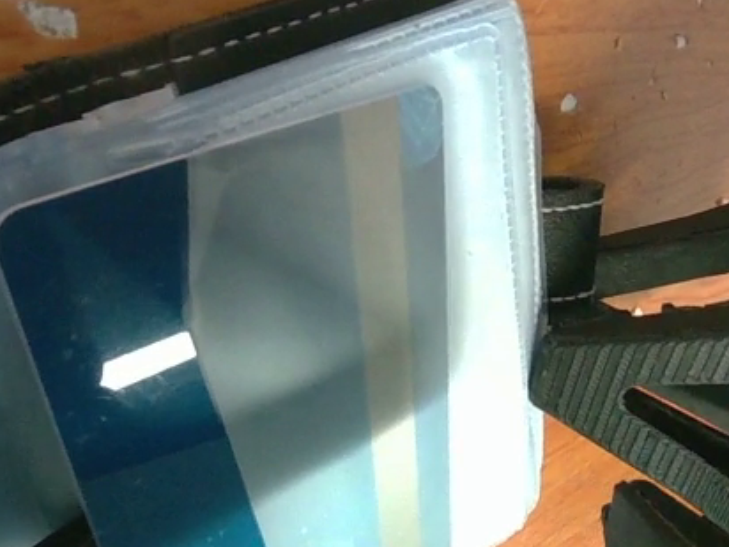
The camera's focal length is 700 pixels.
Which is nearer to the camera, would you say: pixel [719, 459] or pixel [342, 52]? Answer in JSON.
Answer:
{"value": "pixel [342, 52]"}
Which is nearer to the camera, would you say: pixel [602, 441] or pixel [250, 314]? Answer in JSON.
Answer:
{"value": "pixel [250, 314]"}
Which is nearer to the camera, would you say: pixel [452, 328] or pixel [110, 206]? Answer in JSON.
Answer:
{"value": "pixel [110, 206]"}
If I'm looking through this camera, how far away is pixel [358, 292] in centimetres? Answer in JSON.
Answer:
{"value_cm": 9}
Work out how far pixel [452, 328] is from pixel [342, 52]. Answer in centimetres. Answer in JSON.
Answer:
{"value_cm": 4}
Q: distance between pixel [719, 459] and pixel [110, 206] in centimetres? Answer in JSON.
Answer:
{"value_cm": 11}
